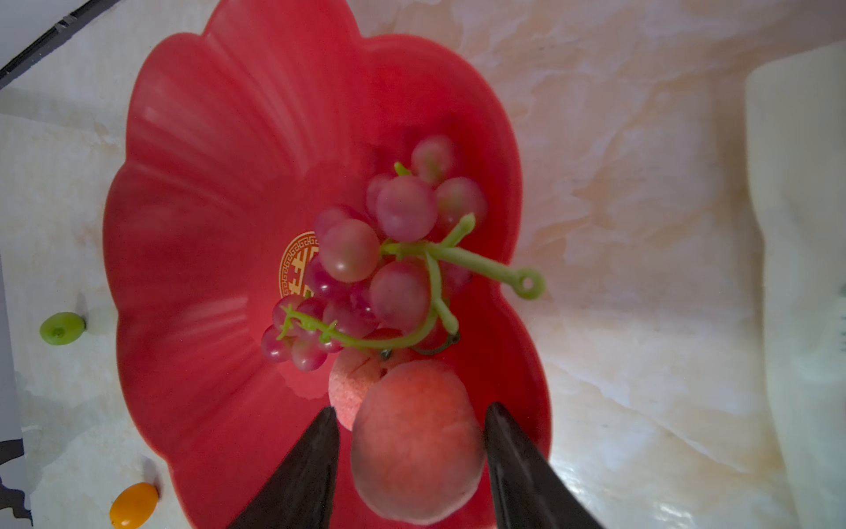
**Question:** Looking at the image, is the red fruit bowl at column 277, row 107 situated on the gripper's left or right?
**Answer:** left

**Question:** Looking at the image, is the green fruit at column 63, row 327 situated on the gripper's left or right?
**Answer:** left

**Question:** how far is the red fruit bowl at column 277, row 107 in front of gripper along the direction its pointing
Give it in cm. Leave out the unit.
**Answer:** 10.0

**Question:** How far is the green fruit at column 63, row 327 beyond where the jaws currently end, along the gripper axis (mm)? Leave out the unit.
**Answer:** 181

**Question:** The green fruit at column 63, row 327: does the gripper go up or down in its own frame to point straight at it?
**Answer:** down

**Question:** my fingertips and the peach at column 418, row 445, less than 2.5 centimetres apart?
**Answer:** Yes

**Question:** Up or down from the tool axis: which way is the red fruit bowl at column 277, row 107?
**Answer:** up

